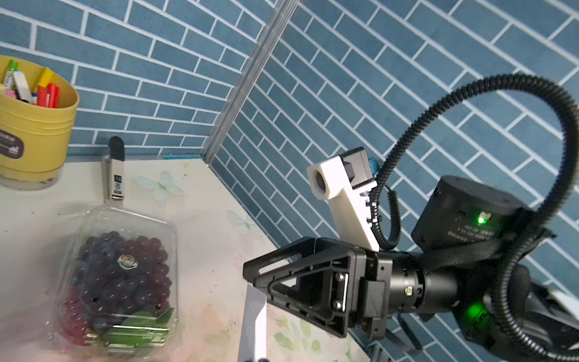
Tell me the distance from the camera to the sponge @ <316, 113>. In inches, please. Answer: There isn't a sponge in this view.
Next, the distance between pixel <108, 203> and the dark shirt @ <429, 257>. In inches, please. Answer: I'd need a view that shows the dark shirt, and this one doesn't.
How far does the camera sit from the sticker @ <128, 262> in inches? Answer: 12.8 inches
